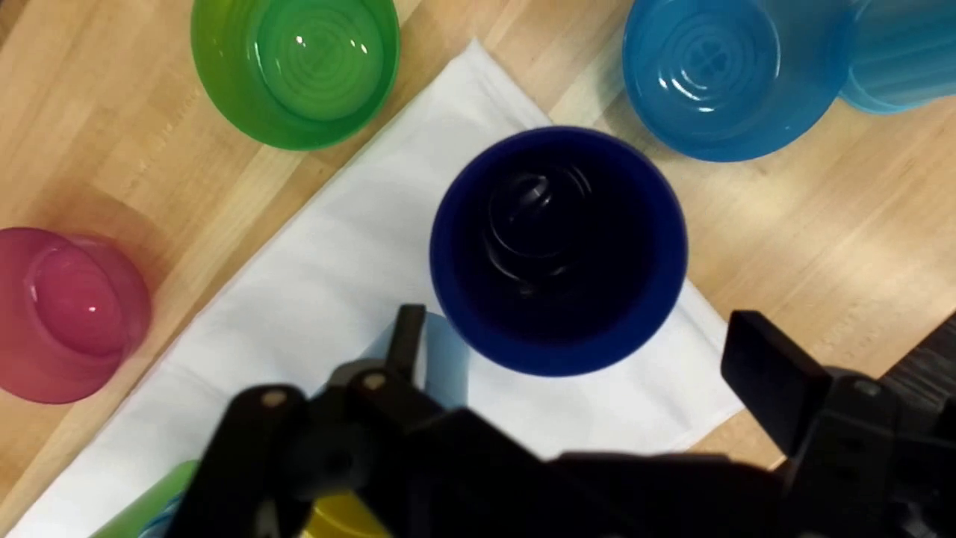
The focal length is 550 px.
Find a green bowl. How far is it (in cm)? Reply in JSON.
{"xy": [296, 57], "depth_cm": 35.3}
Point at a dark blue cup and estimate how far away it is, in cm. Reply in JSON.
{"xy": [556, 180], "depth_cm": 32.9}
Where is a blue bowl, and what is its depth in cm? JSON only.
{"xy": [735, 62], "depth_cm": 33.5}
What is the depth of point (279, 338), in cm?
39.1
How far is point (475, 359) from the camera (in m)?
0.39
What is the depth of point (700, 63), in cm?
34.0
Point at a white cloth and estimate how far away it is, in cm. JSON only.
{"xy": [300, 312], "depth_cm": 38.7}
